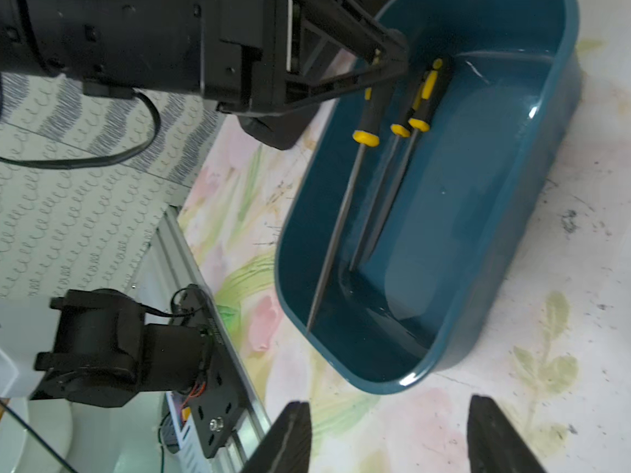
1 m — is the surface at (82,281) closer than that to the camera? yes
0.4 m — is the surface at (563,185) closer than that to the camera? yes
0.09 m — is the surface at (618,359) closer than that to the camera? no
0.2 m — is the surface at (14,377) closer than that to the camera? no
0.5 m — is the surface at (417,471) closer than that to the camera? yes
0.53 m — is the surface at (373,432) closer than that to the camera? yes
